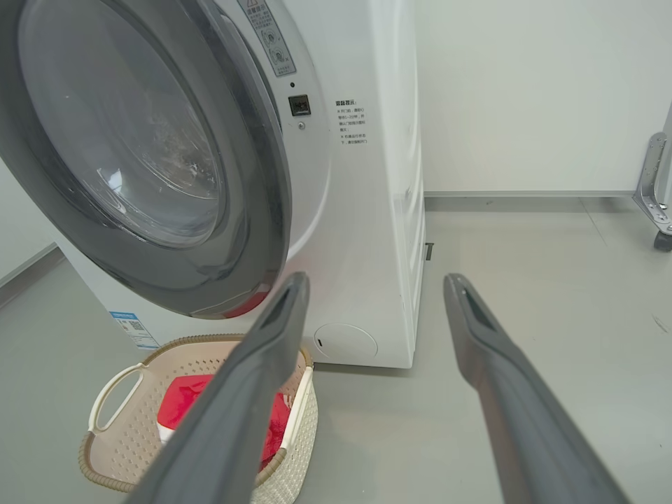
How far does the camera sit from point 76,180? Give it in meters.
0.500 m.
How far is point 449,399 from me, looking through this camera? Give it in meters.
0.545 m.
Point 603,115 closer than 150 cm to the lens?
Yes.
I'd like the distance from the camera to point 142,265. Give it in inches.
19.8 in.
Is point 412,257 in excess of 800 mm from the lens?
No.
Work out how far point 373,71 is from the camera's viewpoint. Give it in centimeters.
31.8 cm.
